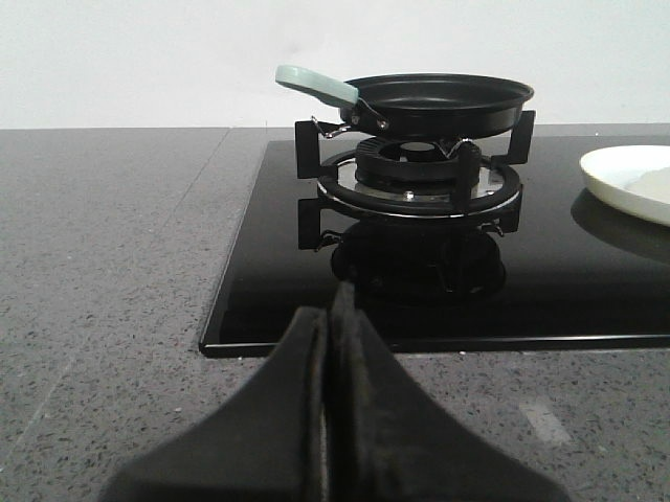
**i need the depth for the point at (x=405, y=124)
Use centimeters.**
roughly 37.2 centimeters

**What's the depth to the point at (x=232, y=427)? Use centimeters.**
roughly 6.4 centimeters

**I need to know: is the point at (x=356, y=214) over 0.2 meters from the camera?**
yes

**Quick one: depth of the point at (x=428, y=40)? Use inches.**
roughly 26.8 inches

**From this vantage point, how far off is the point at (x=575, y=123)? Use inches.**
roughly 28.9 inches

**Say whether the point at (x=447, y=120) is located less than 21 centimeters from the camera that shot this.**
no

